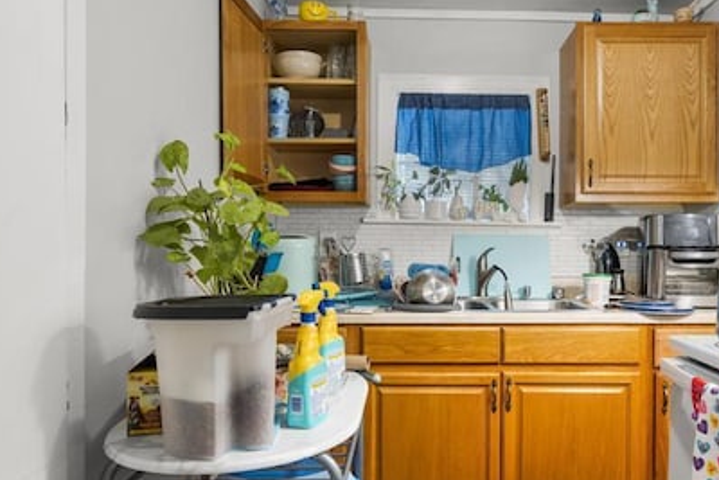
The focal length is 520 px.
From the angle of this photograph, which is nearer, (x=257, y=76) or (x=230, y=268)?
(x=230, y=268)

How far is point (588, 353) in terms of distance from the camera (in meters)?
2.02

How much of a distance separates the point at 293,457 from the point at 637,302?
1.82 meters

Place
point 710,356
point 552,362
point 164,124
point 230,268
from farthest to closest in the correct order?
point 552,362
point 164,124
point 230,268
point 710,356

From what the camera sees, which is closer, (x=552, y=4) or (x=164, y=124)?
(x=164, y=124)

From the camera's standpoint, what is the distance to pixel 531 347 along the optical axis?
205 cm

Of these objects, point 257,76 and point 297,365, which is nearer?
point 297,365

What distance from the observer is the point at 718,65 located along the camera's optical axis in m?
2.28

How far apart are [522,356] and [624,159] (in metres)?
1.09

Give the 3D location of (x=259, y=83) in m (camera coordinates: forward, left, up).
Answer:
(2.48, 0.44, 0.71)

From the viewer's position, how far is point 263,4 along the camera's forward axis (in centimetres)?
268

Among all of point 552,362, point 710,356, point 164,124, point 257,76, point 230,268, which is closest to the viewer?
point 710,356

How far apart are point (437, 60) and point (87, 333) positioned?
85.7 inches

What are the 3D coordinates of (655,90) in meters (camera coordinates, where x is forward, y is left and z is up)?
(2.31, -1.42, 0.71)

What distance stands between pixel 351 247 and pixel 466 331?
92 cm

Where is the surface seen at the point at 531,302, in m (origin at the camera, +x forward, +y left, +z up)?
(2.53, -0.88, -0.32)

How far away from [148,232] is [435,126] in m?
1.77

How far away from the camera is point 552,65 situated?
8.91 feet

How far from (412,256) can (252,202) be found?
151 centimetres

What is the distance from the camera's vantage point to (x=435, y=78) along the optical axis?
9.18 ft

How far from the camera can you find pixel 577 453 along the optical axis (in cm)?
200

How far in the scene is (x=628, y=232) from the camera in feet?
8.57

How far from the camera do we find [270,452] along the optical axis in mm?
1031
